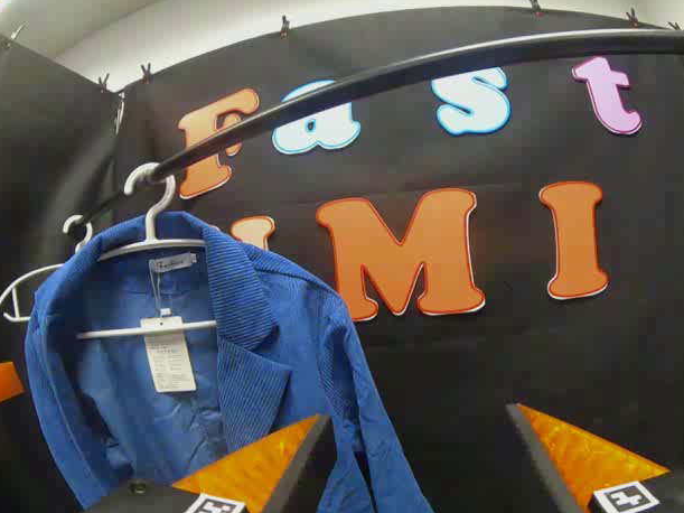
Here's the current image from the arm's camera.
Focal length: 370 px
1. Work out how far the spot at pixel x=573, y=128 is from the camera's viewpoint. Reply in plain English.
That's 73.6 cm.
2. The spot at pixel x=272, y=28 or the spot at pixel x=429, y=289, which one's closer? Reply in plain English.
Pretty sure it's the spot at pixel x=429, y=289.
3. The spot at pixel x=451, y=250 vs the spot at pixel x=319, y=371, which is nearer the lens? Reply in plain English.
The spot at pixel x=319, y=371 is closest.
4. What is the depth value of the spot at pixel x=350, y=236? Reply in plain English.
Somewhere near 86.8 cm.
